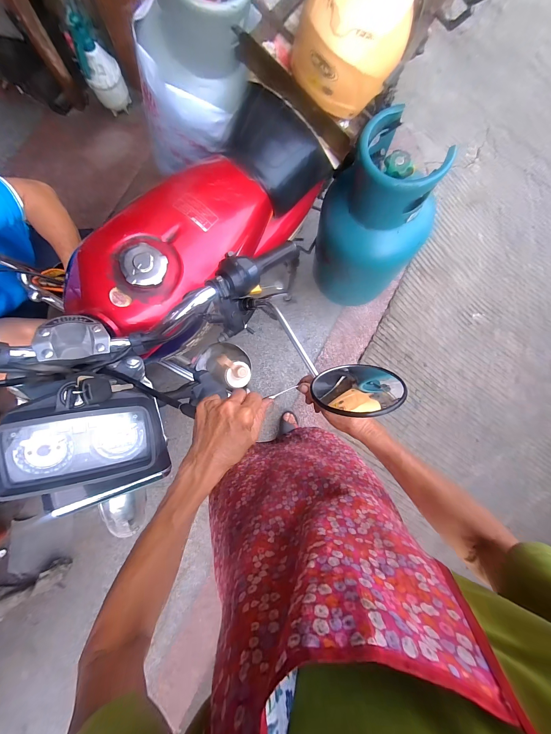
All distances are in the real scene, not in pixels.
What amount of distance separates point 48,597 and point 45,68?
2177mm

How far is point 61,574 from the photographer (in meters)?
1.12

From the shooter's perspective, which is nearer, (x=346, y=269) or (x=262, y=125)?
(x=262, y=125)

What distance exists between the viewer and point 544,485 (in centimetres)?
149.0

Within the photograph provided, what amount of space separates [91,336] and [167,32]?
683 millimetres

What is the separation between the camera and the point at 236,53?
1.951ft

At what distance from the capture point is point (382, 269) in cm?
84.7

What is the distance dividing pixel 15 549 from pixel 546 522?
8.282 ft

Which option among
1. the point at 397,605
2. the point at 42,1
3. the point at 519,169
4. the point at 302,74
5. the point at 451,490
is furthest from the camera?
the point at 519,169

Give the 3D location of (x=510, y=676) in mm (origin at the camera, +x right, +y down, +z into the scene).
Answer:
(136, 178, 157)

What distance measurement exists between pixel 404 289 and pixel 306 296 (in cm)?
49.8

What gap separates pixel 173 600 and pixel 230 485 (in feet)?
3.43

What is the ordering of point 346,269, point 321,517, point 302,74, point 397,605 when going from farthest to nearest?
point 346,269, point 302,74, point 321,517, point 397,605

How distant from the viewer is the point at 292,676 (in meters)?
0.18

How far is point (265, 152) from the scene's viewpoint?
58.1 centimetres

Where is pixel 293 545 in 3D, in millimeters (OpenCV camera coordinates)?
(20, 201, 307)

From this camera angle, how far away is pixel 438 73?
146.3 centimetres

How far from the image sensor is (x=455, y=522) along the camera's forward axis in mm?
339

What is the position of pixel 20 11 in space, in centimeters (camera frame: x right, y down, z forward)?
(-85.8, -120.1, 92.3)

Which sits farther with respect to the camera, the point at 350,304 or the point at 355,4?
the point at 350,304

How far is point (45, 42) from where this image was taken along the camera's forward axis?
100.9cm

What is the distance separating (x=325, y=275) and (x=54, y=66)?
1.34m

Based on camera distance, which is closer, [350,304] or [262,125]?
[262,125]
